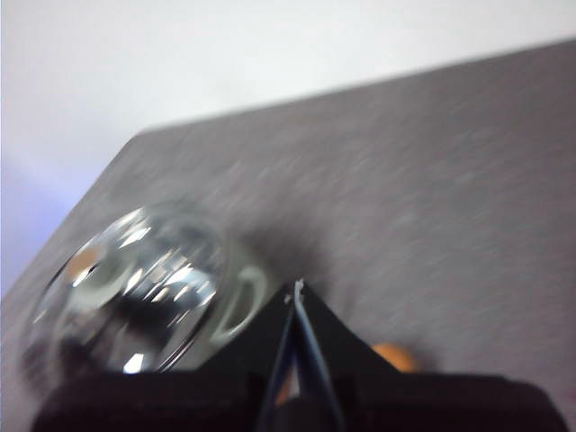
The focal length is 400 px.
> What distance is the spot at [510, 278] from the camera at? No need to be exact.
40 cm.
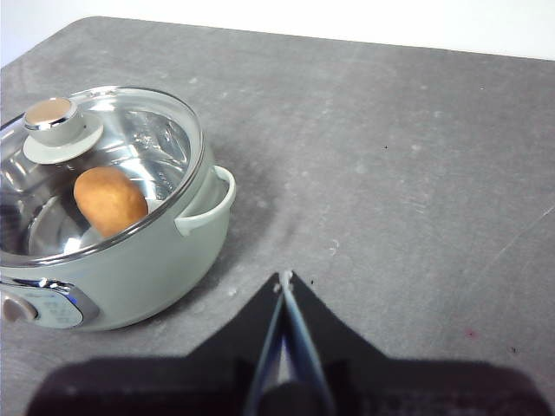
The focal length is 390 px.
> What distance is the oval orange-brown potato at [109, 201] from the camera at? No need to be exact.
38 cm.
